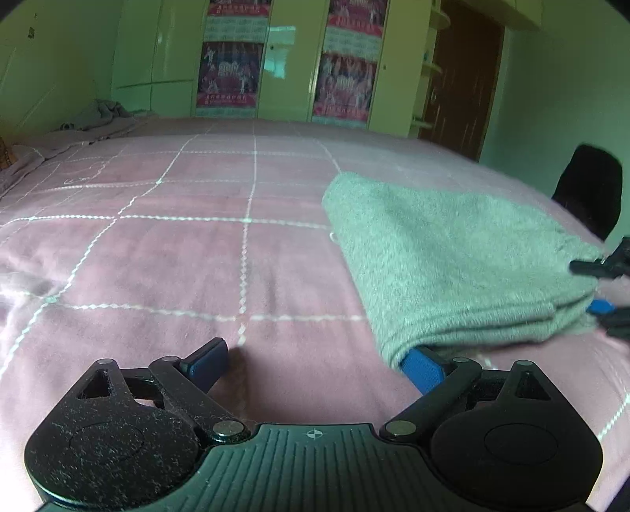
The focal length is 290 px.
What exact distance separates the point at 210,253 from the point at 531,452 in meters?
0.247

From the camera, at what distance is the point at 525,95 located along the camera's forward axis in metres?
1.897

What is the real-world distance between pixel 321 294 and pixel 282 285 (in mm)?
30

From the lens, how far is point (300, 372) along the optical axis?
158 mm

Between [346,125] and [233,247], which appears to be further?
[346,125]

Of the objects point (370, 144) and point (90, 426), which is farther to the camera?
point (370, 144)

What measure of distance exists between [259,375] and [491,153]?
3.298 m

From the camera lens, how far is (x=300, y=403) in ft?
0.465

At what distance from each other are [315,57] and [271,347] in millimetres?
1964

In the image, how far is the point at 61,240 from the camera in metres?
0.215

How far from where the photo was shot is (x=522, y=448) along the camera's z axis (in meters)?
0.045

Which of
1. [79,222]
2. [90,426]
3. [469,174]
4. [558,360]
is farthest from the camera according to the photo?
[469,174]

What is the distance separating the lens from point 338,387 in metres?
0.153

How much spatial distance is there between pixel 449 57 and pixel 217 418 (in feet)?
10.021

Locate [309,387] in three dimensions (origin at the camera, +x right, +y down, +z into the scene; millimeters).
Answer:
(-2, 60, 151)

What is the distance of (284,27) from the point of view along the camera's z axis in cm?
135.4

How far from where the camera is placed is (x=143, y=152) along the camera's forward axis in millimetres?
550

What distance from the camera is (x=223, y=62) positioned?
4.623 ft

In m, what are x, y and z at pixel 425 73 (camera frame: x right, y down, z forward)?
(0.943, -1.696, 1.958)

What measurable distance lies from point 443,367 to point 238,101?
192.7 centimetres

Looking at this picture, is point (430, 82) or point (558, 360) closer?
point (558, 360)

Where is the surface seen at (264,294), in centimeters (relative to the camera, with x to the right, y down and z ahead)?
(-3.5, 1.4, 20.7)

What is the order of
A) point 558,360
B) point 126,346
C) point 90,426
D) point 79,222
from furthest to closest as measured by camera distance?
point 79,222
point 558,360
point 126,346
point 90,426
